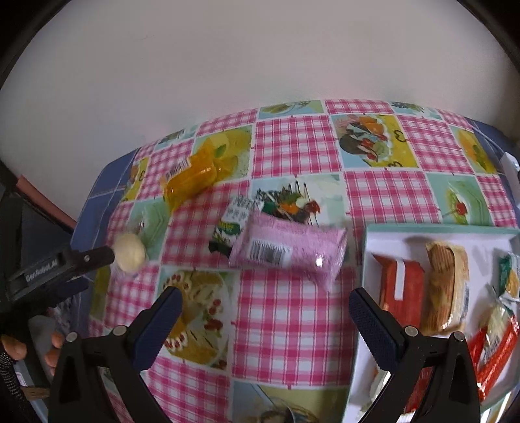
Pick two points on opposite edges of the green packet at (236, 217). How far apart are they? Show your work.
True size ~ 7.2 cm
Edges: (214, 250), (250, 198)
Size in the image = sqrt((250 - 214)**2 + (250 - 198)**2) = 63 px
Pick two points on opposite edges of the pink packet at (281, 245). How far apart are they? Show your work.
True size ~ 10.5 cm
Edges: (240, 235), (342, 261)
Size in the image = sqrt((342 - 240)**2 + (261 - 235)**2) = 105 px
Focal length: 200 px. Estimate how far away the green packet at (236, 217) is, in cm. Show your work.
Distance = focal length * true size / size in the image = 200 * 7.2 / 63 = 22.9 cm
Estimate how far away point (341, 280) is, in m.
0.19
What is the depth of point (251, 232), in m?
0.19
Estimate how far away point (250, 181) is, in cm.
27.1
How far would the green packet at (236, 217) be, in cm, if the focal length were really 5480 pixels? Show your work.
Distance = focal length * true size / size in the image = 5480 * 7.2 / 63 = 626.3 cm
